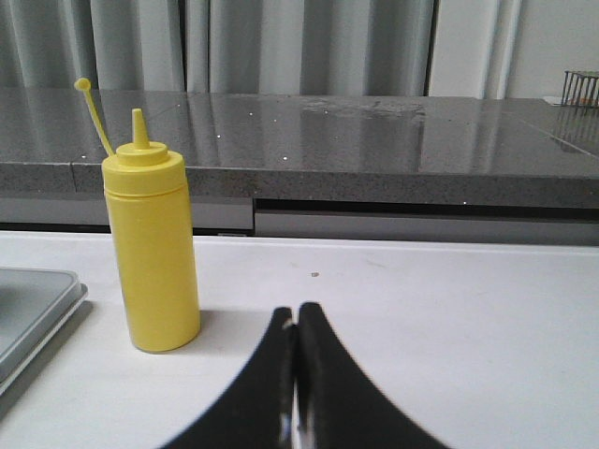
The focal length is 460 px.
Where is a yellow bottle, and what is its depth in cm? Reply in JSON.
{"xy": [146, 194], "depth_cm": 33.6}
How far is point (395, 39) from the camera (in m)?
1.116
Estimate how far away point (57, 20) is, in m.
1.129
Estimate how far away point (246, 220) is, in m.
0.616
